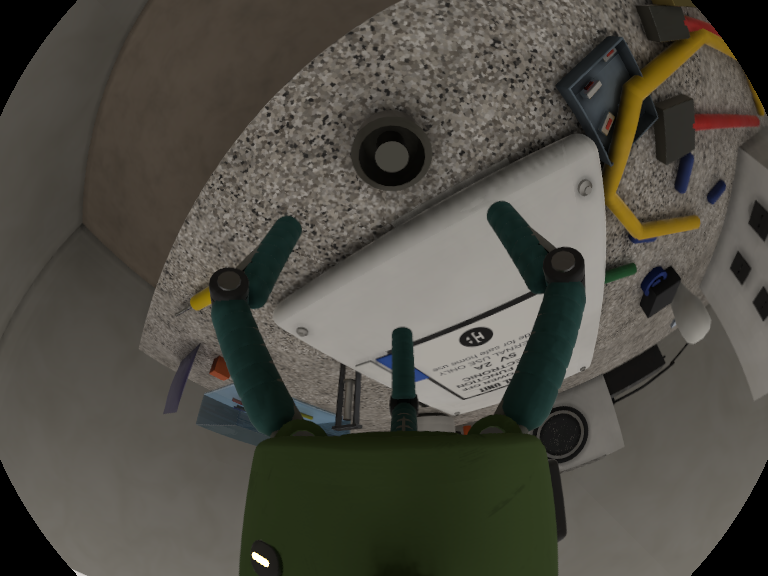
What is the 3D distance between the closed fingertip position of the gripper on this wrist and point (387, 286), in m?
0.19

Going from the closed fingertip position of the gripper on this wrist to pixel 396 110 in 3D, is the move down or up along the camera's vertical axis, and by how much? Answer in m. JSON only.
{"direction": "up", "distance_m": 0.161}

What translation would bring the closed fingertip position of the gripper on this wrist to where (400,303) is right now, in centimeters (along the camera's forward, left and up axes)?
(21.3, -1.6, -3.3)

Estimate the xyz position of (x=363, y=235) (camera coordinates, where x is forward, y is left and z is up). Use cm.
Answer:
(31.6, 2.6, 6.7)

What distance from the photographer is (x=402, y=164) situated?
0.645ft

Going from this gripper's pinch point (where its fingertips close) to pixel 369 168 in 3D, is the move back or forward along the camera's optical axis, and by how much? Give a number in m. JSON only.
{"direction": "forward", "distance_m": 0.093}

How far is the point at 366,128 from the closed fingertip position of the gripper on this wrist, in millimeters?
128

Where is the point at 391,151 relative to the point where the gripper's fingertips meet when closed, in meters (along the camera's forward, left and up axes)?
(0.059, 0.001, 0.101)

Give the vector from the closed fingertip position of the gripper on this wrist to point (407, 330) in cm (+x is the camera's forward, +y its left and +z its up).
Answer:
(3.2, -0.8, -3.9)

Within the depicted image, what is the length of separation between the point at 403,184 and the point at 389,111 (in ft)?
0.25

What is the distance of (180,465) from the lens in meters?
1.06

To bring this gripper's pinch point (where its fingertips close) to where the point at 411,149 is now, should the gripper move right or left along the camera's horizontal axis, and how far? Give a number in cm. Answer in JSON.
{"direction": "right", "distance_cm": 2.1}

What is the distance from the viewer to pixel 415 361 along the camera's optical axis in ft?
1.52

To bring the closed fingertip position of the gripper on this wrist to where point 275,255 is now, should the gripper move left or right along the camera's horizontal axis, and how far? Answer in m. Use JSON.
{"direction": "left", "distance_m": 0.048}

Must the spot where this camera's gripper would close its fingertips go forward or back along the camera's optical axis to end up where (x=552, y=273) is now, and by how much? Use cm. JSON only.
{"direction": "back", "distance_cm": 6.7}

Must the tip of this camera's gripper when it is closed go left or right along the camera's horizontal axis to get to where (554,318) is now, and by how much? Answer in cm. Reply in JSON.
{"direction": "right", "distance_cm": 3.8}

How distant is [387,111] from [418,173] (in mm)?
71

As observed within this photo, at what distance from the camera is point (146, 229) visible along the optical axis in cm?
107.8

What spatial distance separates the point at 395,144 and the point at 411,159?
60 mm

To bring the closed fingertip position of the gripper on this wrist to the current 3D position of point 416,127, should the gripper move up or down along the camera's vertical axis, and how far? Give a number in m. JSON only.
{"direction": "up", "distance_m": 0.118}
